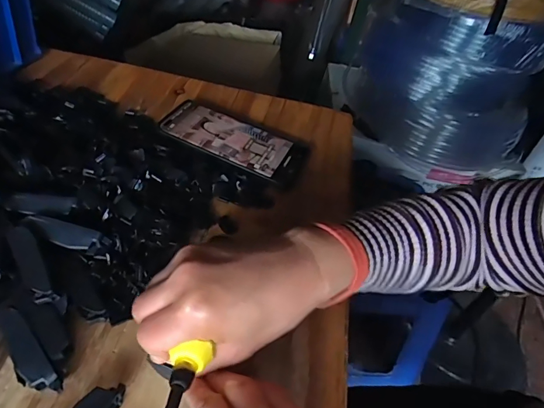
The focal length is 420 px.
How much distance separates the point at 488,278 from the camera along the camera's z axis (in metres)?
0.354

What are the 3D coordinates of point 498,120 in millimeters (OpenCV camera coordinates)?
(463, -175, 930)

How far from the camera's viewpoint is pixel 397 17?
2.932 ft

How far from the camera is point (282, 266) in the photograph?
252mm

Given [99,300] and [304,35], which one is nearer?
[99,300]

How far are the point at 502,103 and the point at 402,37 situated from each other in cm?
24.8

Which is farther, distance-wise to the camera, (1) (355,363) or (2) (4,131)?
(1) (355,363)

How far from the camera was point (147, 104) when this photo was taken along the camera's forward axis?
20.21 inches

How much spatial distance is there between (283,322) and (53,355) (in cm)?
15.5

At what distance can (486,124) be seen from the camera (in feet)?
3.016

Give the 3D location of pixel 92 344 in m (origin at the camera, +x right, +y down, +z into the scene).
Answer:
(-0.129, 0.101, 0.295)

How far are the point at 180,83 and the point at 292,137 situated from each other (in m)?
0.179

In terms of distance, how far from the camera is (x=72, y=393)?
270mm

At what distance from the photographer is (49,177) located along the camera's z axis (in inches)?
13.94

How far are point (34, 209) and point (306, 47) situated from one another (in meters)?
1.071

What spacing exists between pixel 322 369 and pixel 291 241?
0.106m

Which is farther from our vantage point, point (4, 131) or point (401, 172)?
point (401, 172)

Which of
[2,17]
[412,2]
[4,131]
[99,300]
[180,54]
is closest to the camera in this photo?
[99,300]

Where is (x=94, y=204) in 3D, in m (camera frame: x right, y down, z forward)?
(-0.149, 0.000, 0.341)

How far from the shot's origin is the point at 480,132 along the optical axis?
3.002ft

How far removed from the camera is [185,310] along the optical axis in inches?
8.81

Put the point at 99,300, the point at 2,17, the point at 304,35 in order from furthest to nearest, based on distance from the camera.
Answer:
the point at 304,35
the point at 2,17
the point at 99,300

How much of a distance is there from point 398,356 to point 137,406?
780mm
